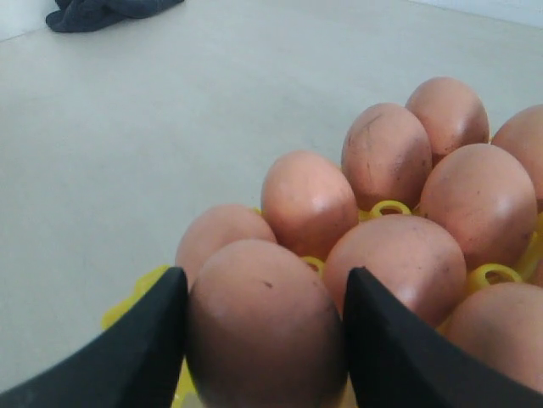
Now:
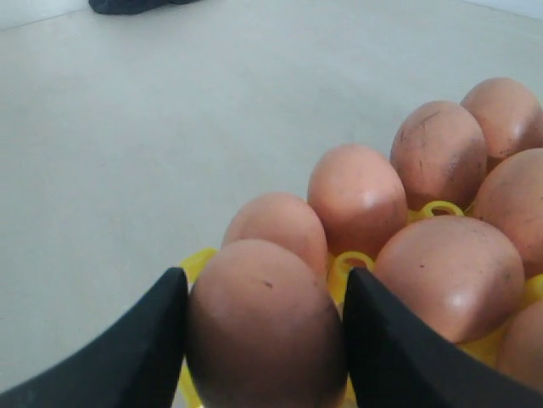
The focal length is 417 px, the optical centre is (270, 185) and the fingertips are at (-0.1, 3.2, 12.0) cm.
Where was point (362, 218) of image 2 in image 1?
[313, 223]
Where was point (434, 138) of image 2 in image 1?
[379, 141]
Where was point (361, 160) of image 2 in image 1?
[309, 166]
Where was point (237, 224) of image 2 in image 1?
[190, 238]
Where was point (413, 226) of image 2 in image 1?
[358, 228]
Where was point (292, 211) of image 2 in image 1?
[244, 220]
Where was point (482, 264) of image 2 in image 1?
[420, 261]
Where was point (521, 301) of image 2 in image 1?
[462, 292]
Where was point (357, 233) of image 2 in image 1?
[309, 238]
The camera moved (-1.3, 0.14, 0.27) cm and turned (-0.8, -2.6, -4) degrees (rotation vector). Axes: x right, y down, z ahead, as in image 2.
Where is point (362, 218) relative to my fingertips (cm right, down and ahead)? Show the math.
Same point in image 1: (313, 223)
Lens distortion: small
With the camera's turn undone = (313, 223) rotated by (0.8, 2.6, 4) degrees = (330, 221)
Shift in x = 330 - 362 = -32 px
Pixels from centre = 330 - 270 = 60 px
Depth = (focal length · move right - pixels from centre · move ahead) / shift = (417 · (-1.3) - 60 · 0.27) / (-32) = (-542.1 - 16.2) / (-32) = -558.3 / (-32) = 17.4 cm
Right of the camera = (x - centre x) · depth / focal length = (362 - 270) · 17.4 / 417 = 3.8 cm
Down from the camera = (y - centre y) · depth / focal length = (218 - 185) · 17.4 / 417 = 1.4 cm
From the fingertips = (right, down, depth) - fingertips = (3.8, 1.4, 17.4) - (-0.1, 3.2, 12.0) = (3.9, -1.8, 5.4) cm
Between the fingers? no
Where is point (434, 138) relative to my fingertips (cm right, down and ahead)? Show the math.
Same point in image 1: (379, 141)
Lens distortion: small
With the camera's turn undone = (379, 141) rotated by (0.8, 2.6, 4) degrees = (403, 143)
Shift in x = 403 - 434 = -31 px
Pixels from centre = 403 - 270 = 133 px
Depth = (focal length · move right - pixels from centre · move ahead) / shift = (417 · (-1.3) - 133 · 0.27) / (-31) = (-542.1 - 35.91) / (-31) = -578.01 / (-31) = 18.6 cm
Right of the camera = (x - centre x) · depth / focal length = (434 - 270) · 18.6 / 417 = 7.3 cm
Down from the camera = (y - centre y) · depth / focal length = (138 - 185) · 18.6 / 417 = -2.1 cm
From the fingertips = (right, down, depth) - fingertips = (7.3, -2.1, 18.6) - (-0.1, 3.2, 12.0) = (7.4, -5.3, 6.6) cm
Between the fingers? no
